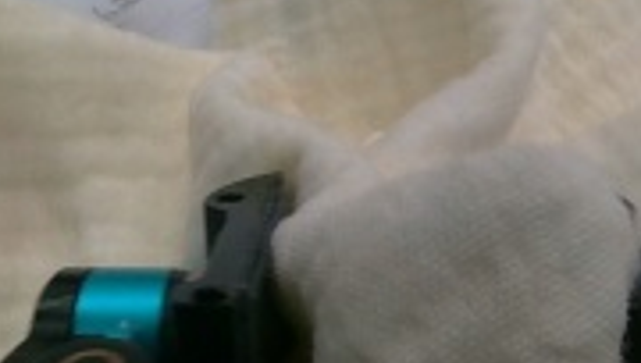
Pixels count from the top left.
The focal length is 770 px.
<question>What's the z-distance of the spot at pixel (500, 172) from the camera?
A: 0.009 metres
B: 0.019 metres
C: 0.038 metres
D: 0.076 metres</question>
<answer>D</answer>
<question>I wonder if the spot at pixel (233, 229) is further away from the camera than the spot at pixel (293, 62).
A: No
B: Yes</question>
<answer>A</answer>
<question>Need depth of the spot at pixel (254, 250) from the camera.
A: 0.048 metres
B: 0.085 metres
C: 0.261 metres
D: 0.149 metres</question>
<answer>B</answer>
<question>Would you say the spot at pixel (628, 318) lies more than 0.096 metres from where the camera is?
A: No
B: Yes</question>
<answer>A</answer>
